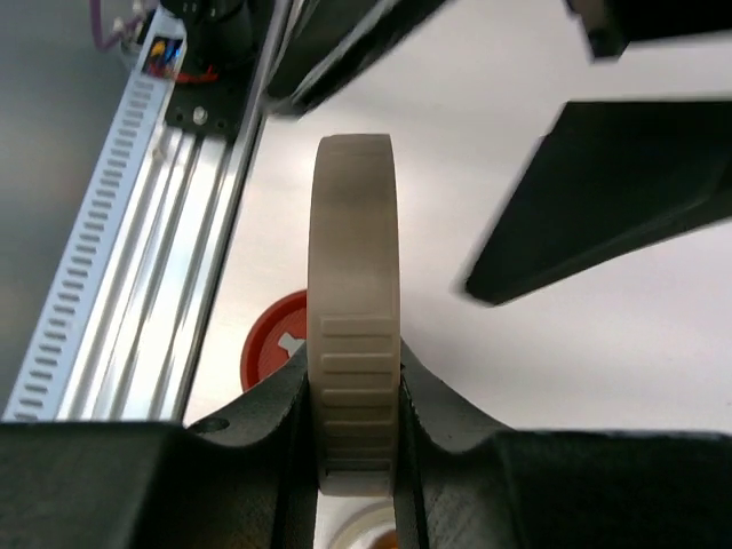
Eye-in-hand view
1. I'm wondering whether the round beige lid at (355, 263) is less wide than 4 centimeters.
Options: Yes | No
Yes
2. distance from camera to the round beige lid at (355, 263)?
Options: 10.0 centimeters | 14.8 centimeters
10.0 centimeters
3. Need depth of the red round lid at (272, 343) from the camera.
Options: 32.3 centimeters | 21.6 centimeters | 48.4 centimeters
32.3 centimeters
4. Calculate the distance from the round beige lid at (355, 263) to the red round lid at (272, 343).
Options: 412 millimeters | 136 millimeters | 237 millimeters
237 millimeters
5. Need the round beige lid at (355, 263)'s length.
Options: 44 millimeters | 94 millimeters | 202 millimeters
94 millimeters
